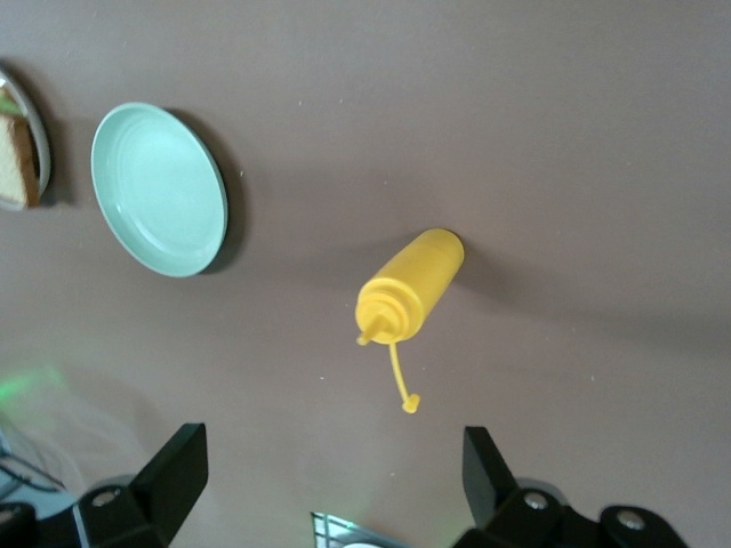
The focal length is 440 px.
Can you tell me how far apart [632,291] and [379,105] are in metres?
0.265

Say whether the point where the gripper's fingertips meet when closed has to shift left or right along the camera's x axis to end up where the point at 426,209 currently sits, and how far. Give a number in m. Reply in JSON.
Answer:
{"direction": "right", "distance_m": 0.064}

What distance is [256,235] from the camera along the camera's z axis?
0.498 metres

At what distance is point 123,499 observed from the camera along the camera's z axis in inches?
4.16

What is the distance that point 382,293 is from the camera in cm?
28.8

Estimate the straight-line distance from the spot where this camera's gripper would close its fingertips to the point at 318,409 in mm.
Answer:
415

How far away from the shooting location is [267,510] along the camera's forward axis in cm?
69.1

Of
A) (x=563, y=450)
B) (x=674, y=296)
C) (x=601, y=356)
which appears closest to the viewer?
(x=674, y=296)

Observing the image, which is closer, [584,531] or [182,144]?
[584,531]

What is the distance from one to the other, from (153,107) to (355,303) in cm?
29.4

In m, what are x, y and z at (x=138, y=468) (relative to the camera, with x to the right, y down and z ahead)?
(-0.422, 0.355, 0.805)

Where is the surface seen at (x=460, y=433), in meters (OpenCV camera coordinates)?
(0.102, 0.173, 0.485)

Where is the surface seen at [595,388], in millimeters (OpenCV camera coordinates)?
(209, 104, 403)

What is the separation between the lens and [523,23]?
32.4 centimetres

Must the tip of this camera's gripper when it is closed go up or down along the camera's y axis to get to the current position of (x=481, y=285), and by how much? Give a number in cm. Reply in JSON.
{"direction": "up", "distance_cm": 5.0}

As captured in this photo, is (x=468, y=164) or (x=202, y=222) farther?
(x=202, y=222)

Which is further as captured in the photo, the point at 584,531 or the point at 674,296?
the point at 674,296

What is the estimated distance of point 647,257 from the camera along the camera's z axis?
1.136ft

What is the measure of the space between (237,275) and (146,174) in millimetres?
161

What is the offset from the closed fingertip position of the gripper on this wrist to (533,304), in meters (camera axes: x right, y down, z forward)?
(0.160, -0.034, 0.232)

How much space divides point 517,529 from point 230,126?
456 mm

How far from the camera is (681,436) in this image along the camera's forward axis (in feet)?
1.272

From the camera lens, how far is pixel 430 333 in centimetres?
45.3

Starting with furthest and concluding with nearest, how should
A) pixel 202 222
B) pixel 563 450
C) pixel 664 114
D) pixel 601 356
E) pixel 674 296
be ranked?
pixel 202 222 > pixel 563 450 > pixel 601 356 > pixel 674 296 > pixel 664 114

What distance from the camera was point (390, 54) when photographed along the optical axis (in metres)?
0.370

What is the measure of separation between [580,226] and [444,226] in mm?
113

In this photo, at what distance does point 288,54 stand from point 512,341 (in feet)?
1.116
